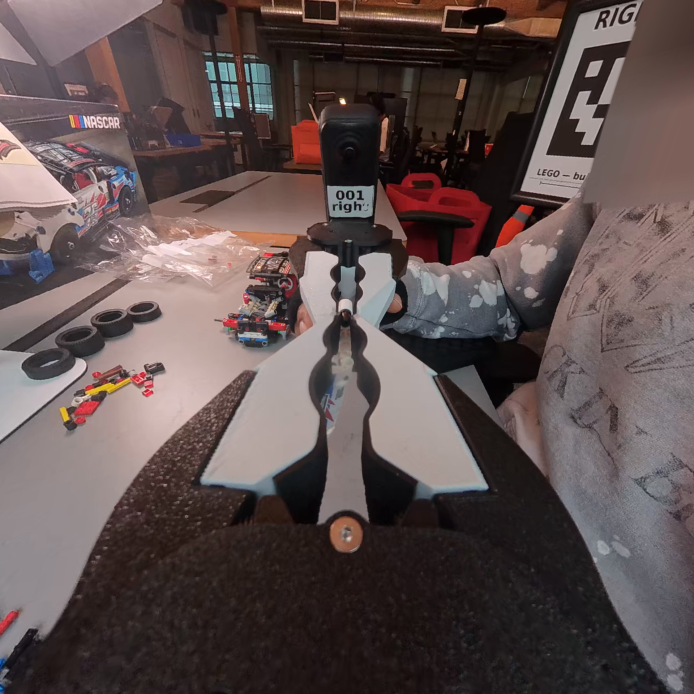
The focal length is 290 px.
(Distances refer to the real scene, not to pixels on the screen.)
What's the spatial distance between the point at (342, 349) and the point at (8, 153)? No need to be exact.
49 cm
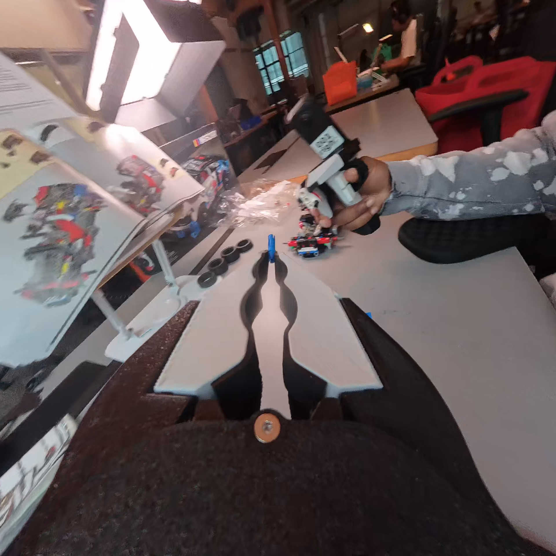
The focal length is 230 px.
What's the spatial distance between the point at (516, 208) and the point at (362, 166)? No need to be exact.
22 cm
